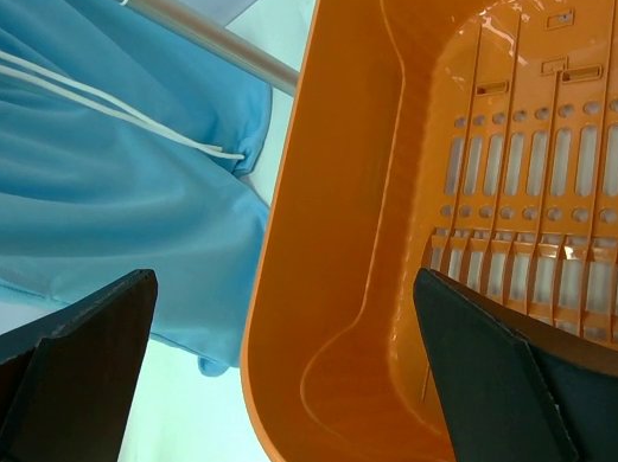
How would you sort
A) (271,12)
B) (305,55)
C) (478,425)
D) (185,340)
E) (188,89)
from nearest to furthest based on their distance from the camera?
(478,425) → (305,55) → (185,340) → (188,89) → (271,12)

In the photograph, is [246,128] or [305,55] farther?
[246,128]

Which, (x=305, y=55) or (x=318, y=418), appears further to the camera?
(x=305, y=55)

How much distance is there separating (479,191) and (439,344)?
26.4cm

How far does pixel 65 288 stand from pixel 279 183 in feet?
0.660

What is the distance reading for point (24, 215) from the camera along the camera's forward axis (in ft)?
1.165

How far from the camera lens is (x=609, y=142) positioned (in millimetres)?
317

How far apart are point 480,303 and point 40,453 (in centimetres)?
9.6

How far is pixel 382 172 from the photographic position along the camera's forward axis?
37.9cm

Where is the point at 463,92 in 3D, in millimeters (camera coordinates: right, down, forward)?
(130, -117, 395)

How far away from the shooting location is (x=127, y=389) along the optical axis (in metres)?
0.124

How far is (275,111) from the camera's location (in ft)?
1.906

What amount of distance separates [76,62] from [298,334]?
356mm

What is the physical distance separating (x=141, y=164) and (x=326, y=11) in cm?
24.2

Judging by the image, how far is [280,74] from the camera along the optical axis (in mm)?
417

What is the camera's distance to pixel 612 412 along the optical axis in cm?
6.3

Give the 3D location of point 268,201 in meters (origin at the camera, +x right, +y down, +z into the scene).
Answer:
(-0.048, -0.035, 0.553)

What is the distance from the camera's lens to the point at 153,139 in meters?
0.476

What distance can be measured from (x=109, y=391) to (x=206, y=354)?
386 millimetres

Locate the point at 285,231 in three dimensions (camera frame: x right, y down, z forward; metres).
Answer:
(-0.016, 0.000, 0.303)

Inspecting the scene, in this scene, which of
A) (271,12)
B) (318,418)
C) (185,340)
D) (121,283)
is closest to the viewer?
(121,283)

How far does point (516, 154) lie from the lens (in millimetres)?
356

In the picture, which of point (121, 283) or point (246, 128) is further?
point (246, 128)
